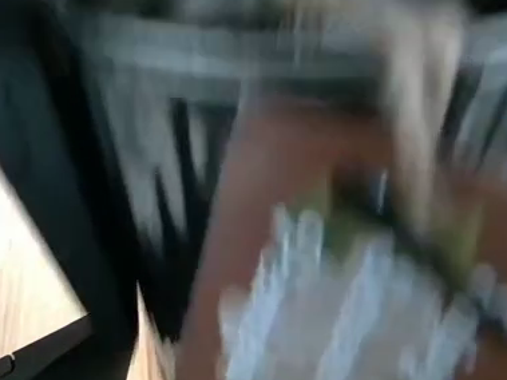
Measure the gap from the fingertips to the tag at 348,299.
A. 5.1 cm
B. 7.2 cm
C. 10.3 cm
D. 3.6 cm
A.

